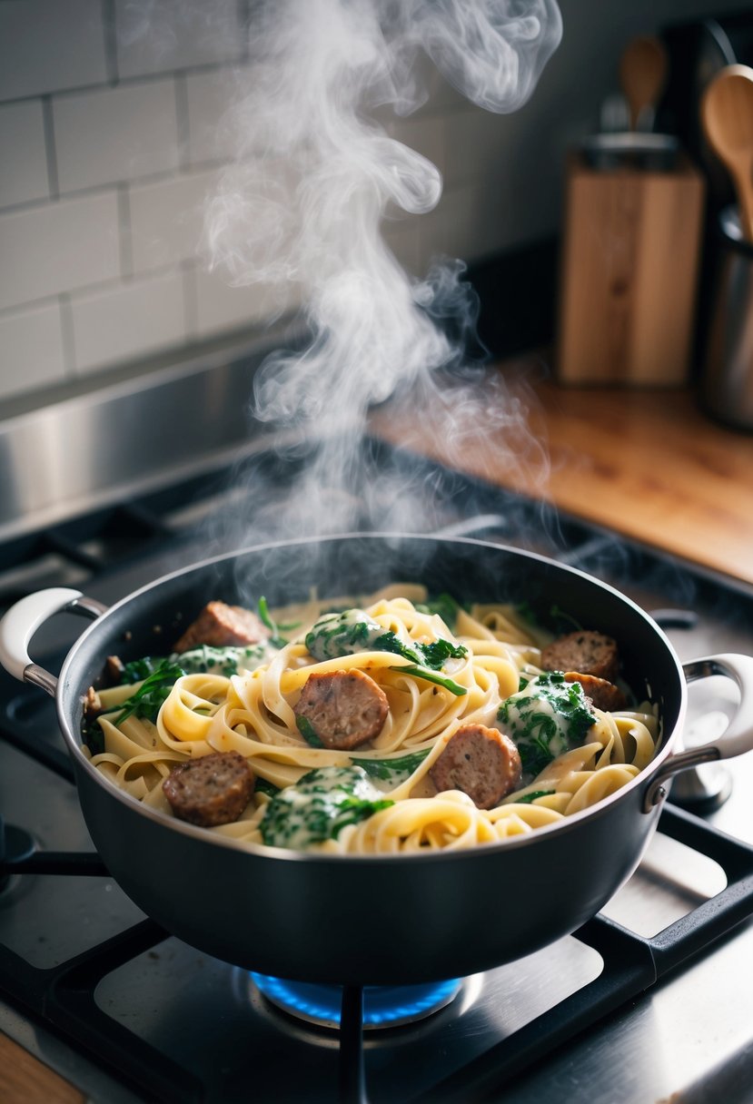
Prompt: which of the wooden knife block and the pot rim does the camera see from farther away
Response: The wooden knife block

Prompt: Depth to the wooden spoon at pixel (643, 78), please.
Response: 1.79 m

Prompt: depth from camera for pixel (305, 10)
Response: 1.56 m

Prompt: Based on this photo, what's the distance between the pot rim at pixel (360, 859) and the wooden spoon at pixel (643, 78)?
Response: 1.06 m

